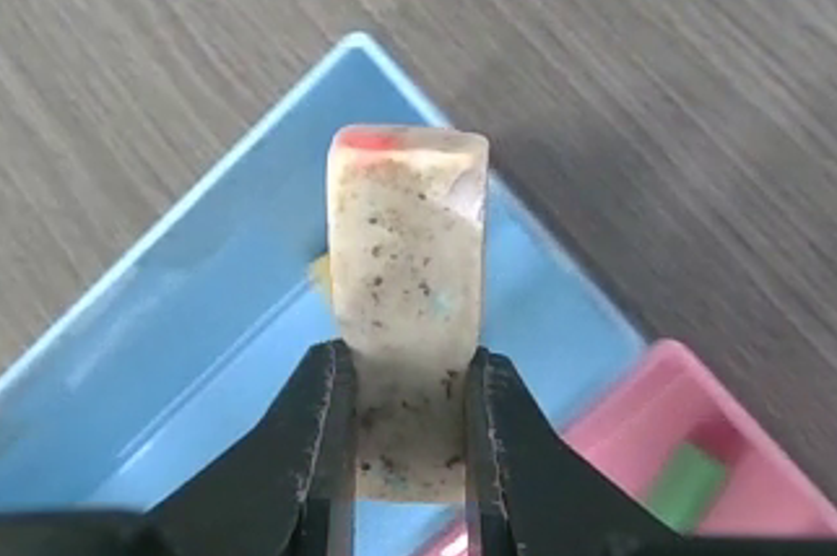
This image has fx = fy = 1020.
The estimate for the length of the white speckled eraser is 0.053 m.
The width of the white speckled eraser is 0.019 m.
